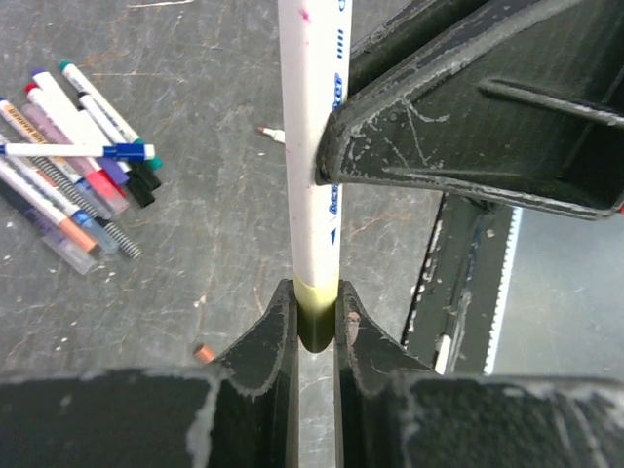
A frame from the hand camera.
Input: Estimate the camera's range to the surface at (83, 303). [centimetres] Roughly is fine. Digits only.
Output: 34
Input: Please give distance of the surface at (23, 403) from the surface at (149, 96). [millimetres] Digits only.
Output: 426
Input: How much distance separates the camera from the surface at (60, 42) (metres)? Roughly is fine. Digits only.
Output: 0.39
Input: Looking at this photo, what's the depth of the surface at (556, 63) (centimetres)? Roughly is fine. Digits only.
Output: 9
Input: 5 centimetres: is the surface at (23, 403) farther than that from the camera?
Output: No
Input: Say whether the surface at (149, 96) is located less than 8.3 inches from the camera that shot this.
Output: No
